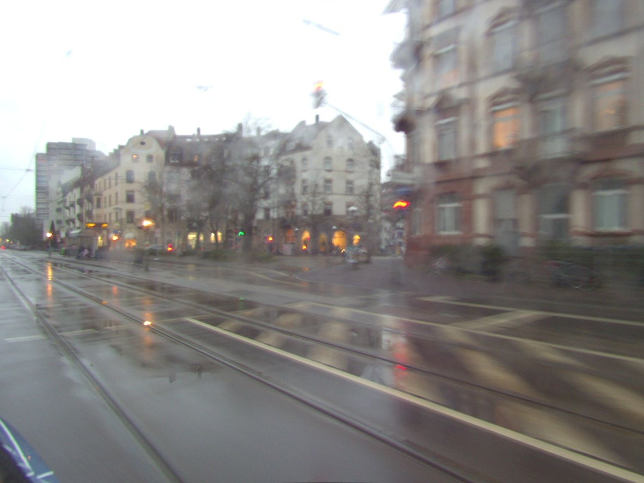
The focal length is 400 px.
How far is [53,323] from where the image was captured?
25.5ft

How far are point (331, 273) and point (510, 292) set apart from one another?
10202 millimetres

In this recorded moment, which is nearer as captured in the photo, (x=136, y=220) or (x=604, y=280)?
(x=604, y=280)

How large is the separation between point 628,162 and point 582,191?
5.82 feet

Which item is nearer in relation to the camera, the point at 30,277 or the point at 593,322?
the point at 593,322

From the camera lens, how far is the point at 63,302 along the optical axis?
10410 mm

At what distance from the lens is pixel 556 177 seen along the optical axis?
16525 millimetres

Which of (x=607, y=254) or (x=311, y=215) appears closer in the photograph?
(x=607, y=254)

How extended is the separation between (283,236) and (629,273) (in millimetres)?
55137

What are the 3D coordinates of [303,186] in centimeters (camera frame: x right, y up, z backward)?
(-246, 722, -5421)

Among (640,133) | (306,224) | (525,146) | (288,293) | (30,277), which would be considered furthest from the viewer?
(306,224)

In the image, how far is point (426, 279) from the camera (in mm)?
15217

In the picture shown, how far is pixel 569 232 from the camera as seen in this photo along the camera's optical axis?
53.6 ft

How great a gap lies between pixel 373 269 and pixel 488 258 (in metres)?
7.08

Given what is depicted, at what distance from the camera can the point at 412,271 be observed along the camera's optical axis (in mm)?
18574

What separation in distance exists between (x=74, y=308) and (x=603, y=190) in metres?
18.0

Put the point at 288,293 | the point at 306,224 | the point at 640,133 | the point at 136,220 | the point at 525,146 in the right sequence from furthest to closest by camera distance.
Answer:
the point at 136,220 > the point at 306,224 > the point at 525,146 > the point at 640,133 > the point at 288,293

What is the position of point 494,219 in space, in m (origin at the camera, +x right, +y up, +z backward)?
(8.10, 0.97, -18.62)

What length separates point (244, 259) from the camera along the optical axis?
3261 centimetres

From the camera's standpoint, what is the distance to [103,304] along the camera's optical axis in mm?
10009

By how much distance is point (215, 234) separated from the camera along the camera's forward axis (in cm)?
6605

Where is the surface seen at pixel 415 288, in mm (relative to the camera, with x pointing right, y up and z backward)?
(3153, -1520, -13375)

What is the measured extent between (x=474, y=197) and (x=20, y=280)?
20675 mm
